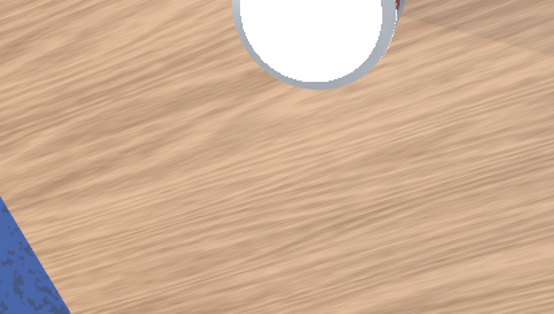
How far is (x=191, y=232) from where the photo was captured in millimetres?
451

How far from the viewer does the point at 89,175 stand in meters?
0.451

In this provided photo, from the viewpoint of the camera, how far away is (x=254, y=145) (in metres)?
0.421

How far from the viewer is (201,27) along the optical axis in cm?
40.2

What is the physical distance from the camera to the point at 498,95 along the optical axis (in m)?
0.379

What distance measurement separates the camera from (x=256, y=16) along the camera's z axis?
252 millimetres
